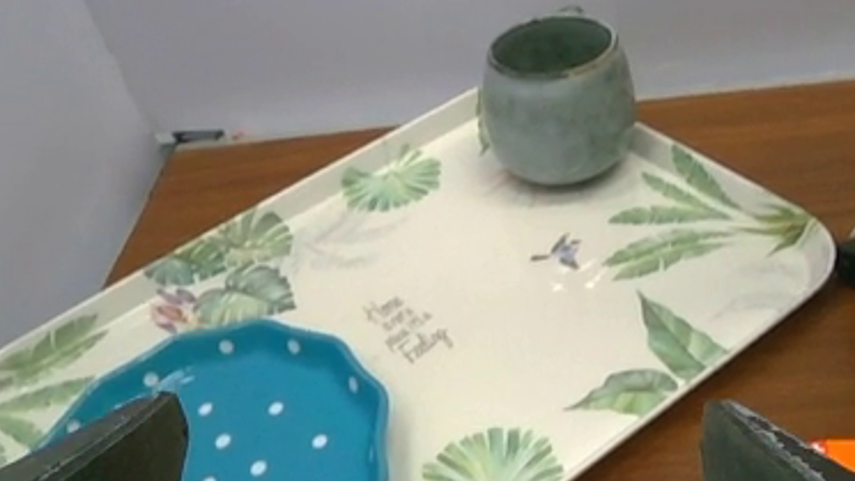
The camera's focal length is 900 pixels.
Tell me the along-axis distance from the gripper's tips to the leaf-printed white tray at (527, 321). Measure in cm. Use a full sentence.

Along the gripper's pointing direction, the leaf-printed white tray at (527, 321) lies ahead of the fingertips by 23.3 centimeters.

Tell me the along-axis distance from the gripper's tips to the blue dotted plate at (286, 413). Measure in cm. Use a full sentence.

Along the gripper's pointing direction, the blue dotted plate at (286, 413) lies ahead of the fingertips by 17.5 centimeters.

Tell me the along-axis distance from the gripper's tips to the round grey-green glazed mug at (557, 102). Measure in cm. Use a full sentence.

Along the gripper's pointing direction, the round grey-green glazed mug at (557, 102) lies ahead of the fingertips by 34.4 centimeters.

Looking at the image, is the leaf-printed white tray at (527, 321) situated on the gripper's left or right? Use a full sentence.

Measured against the claw, the leaf-printed white tray at (527, 321) lies right.

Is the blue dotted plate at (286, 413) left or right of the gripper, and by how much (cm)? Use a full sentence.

To be in line with the blue dotted plate at (286, 413), the fingertips should slide 9.5 centimeters left.

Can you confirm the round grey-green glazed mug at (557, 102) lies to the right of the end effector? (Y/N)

Y

